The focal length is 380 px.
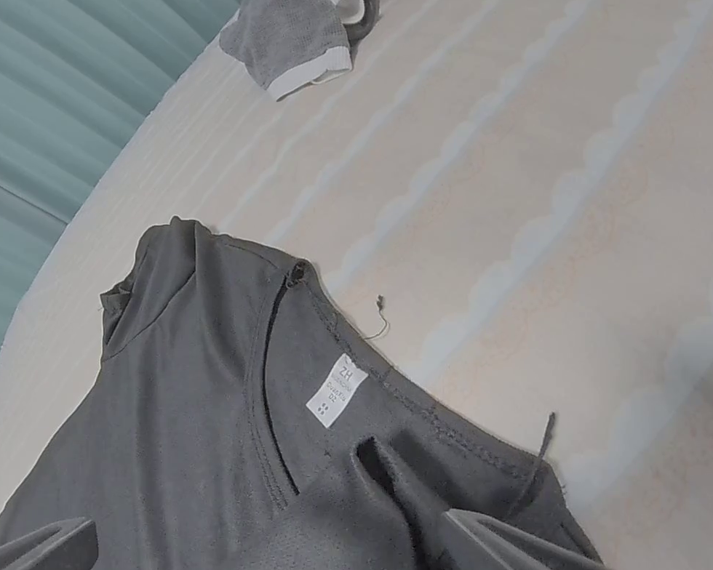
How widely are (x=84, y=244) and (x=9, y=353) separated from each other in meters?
0.51

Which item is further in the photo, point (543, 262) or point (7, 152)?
point (7, 152)

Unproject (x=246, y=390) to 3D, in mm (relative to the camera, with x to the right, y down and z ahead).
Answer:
(-61, 59, 202)

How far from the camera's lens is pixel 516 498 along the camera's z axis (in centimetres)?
11.2

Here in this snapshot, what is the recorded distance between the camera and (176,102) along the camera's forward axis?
2.747ft

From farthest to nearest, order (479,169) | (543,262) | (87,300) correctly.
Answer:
(87,300)
(479,169)
(543,262)

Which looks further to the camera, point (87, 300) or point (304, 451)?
point (87, 300)

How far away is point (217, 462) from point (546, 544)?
0.17 metres

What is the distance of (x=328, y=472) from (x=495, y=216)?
0.14m

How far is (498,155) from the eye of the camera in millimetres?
197

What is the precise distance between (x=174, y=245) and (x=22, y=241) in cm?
161.1

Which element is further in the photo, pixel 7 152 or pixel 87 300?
pixel 7 152

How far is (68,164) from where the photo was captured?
1.23 m

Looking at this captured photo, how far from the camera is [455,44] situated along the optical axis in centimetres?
27.1

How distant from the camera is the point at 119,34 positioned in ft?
3.62

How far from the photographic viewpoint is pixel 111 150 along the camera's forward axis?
51.33 inches

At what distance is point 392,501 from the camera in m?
0.12

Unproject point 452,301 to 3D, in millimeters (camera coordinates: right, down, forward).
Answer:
(43, 7, 171)

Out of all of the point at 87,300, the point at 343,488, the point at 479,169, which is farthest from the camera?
the point at 87,300

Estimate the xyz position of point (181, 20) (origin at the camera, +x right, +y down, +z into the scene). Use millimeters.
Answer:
(-603, -1047, 1206)

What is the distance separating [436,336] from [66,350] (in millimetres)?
531

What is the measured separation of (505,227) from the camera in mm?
175

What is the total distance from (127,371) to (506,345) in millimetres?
301
